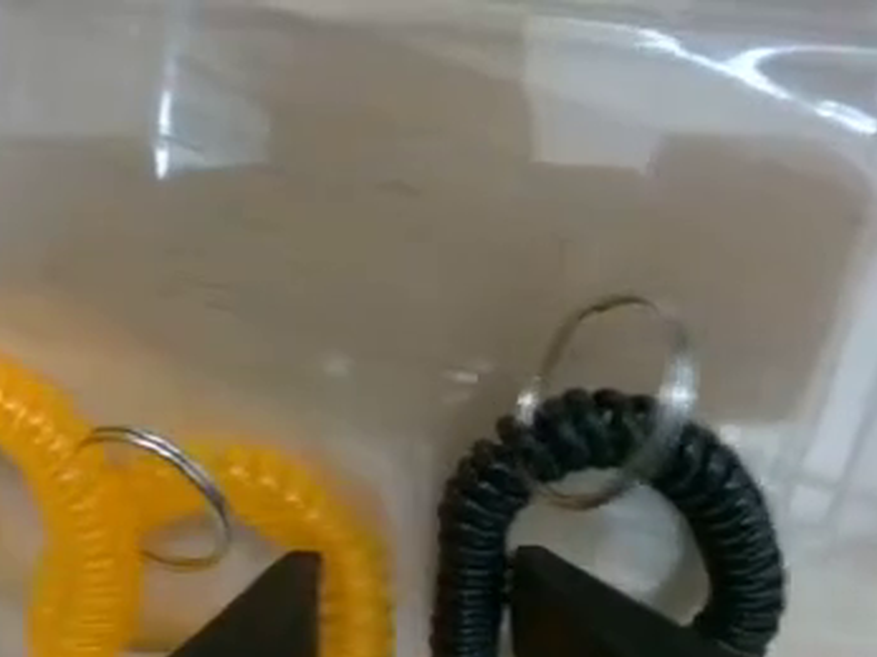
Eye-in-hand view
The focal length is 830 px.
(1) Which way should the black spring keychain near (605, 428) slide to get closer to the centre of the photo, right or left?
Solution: Left.
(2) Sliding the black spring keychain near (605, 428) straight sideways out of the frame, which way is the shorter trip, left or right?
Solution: Right.
